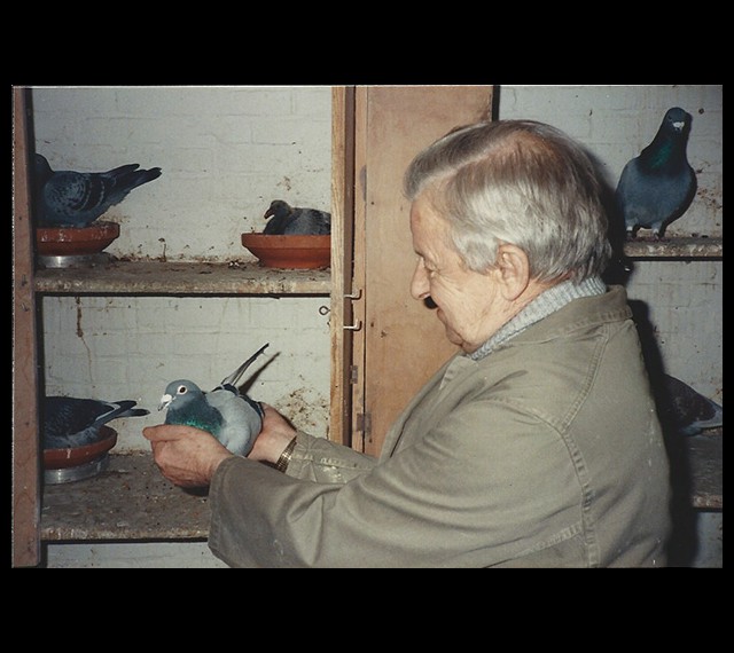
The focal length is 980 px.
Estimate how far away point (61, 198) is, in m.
2.23
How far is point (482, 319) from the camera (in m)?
1.62
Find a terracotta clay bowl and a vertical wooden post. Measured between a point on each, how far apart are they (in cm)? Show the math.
Terracotta clay bowl: pixel (290, 250), depth ~ 220.0 cm
Vertical wooden post: pixel (23, 352), depth ~ 201.5 cm
Difference in the image plane ~ 58.1 cm
Depth difference = 220.0 - 201.5 = 18.5 cm
Straight-line distance = sqrt(difference in the image plane**2 + depth difference**2) = sqrt(58.1**2 + 18.5**2) = 61.0 cm
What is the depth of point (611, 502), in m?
1.52
